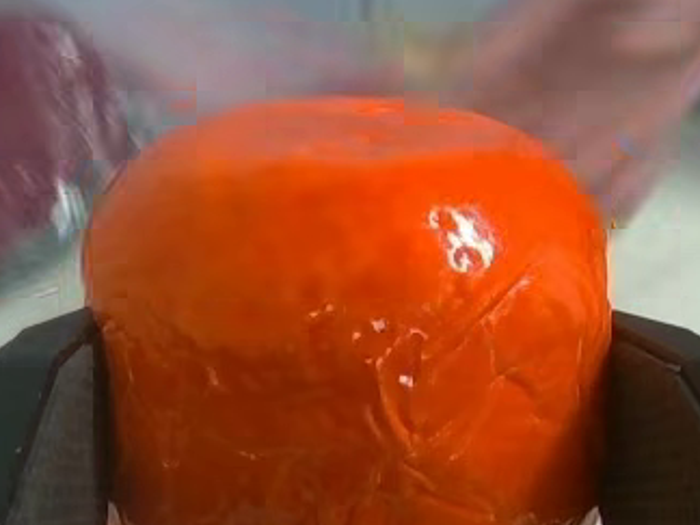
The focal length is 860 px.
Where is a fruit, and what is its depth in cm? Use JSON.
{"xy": [348, 383], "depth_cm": 7.5}
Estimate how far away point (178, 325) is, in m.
0.080
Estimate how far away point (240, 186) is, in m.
0.081
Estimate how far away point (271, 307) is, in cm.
7.6
